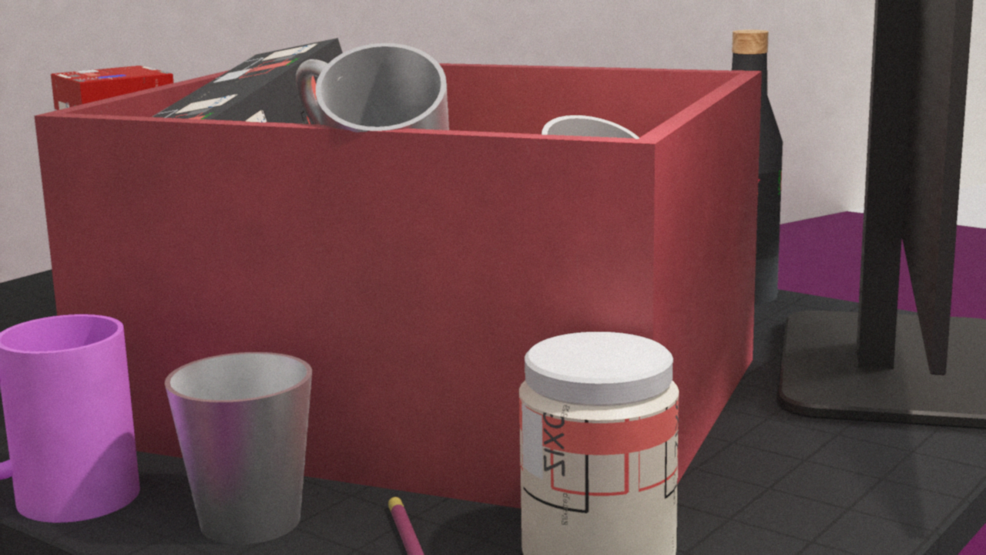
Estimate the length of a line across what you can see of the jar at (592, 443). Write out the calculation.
Actual span ≈ 8.1 cm
Edges: (520, 443), (677, 443)
Span in pixels = 677 - 520 = 157 px
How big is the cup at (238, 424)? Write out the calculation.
Actual span ≈ 11.2 cm
Edges: (238, 353), (238, 543)
Span in pixels = 543 - 353 = 190 px
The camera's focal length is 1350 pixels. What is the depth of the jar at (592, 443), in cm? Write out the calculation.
Depth = focal length × actual span / span in pixels = 1350 × 8.1 / 157 = 69.6 cm
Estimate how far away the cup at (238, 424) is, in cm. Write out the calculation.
Depth = focal length × actual span / span in pixels = 1350 × 11.2 / 190 = 79.6 cm
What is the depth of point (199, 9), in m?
3.819
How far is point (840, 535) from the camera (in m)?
0.751
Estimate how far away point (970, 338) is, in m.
1.040
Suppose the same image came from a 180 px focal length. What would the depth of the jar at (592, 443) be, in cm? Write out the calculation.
Depth = focal length × actual span / span in pixels = 180 × 8.1 / 157 = 9.3 cm
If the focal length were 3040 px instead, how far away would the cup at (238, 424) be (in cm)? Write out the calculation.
Depth = focal length × actual span / span in pixels = 3040 × 11.2 / 190 = 179.2 cm
